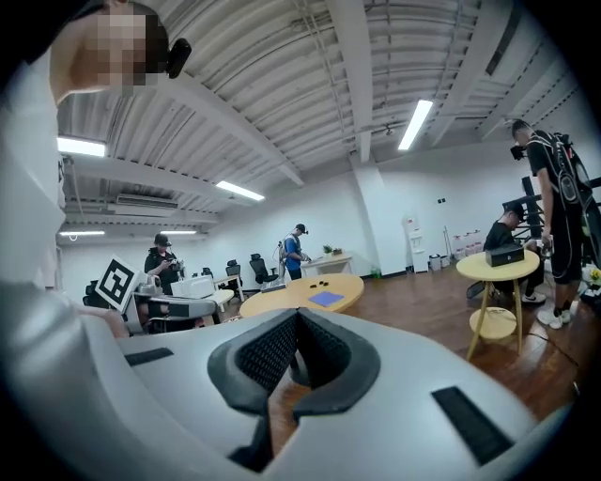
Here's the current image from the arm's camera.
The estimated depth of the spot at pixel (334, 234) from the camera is 3.43 meters.
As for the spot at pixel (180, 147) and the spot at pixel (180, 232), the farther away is the spot at pixel (180, 232).
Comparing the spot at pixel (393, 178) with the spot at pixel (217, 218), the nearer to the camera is the spot at pixel (393, 178).
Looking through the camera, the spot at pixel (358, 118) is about 1.70 meters away.
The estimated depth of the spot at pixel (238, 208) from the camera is 4.52 meters.
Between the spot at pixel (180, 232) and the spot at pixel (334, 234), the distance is 4.72 meters.
